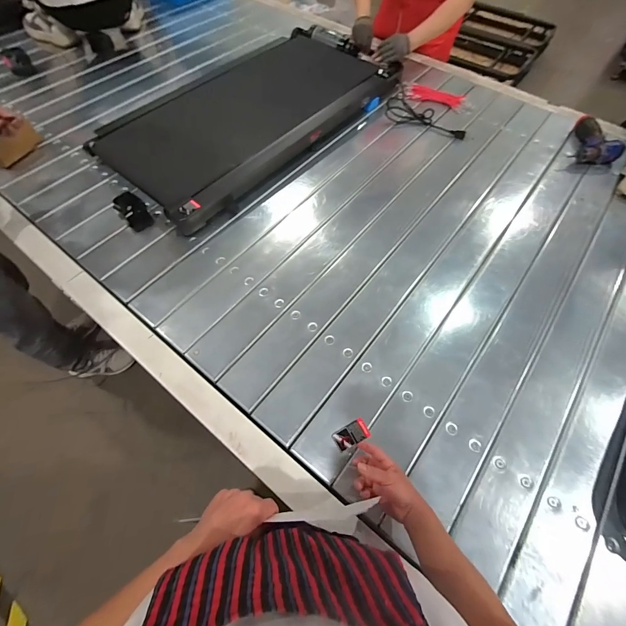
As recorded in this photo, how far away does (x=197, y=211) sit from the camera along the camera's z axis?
839 mm

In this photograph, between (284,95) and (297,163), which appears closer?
(297,163)

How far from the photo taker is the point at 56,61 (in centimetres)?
145.7

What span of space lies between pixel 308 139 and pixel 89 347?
1.182m

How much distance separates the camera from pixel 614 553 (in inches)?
21.62

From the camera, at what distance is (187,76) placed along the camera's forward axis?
4.589 ft

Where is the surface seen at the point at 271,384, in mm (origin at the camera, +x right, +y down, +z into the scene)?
(-88, 150, 679)

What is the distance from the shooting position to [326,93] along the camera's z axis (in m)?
1.497

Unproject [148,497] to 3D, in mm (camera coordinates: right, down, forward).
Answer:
(-620, 696, 1216)

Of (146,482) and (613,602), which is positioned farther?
(146,482)

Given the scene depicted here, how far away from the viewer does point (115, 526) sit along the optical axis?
3.886 ft

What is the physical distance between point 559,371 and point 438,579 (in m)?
0.523

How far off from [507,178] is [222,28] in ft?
5.460

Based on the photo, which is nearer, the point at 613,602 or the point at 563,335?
the point at 613,602

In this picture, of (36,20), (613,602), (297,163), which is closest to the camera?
(613,602)

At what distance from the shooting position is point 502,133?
1.161 metres

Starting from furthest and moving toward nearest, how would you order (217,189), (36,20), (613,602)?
(36,20), (217,189), (613,602)

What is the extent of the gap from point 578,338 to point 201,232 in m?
0.979

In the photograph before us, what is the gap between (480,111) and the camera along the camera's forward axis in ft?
4.081

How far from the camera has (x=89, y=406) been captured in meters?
1.330

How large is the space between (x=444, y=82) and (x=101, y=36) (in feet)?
4.849

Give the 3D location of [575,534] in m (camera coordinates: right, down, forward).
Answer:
(0.455, 0.384, 0.561)

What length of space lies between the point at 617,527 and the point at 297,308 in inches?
28.22
